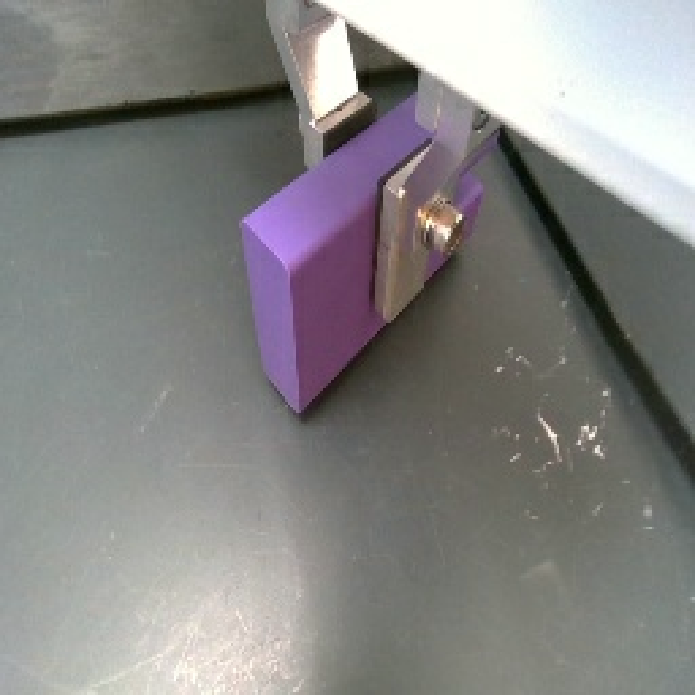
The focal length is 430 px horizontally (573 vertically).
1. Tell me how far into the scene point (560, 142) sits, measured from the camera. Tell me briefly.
6.5 cm.
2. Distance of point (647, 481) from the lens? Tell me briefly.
Point (647, 481) sits about 14.5 cm away.
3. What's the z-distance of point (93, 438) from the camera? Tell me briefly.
Approximately 14.3 cm.
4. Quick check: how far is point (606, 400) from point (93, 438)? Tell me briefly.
About 18.5 cm apart.
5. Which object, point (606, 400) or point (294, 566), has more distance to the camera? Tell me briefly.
Point (606, 400), I'd say.
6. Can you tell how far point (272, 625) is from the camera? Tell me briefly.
That's 12.1 cm.
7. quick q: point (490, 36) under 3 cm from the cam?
no
